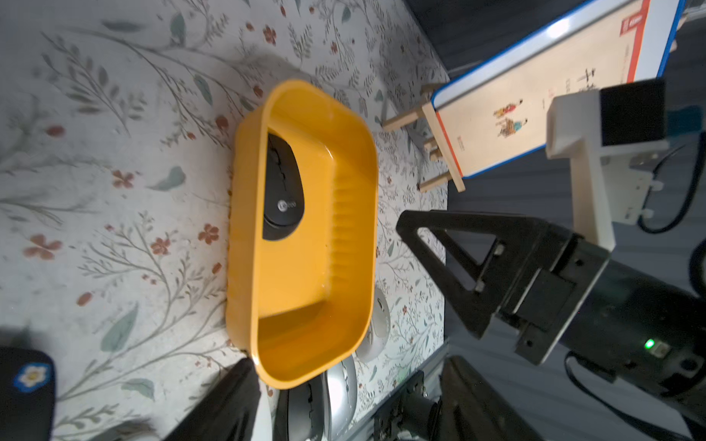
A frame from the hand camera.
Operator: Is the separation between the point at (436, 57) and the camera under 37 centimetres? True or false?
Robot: false
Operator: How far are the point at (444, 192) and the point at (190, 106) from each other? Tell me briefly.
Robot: Best guess: 62.7 centimetres.
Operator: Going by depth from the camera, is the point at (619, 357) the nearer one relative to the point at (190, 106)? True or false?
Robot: true
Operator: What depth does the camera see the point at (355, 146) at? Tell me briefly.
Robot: I'd say 31.0 centimetres.
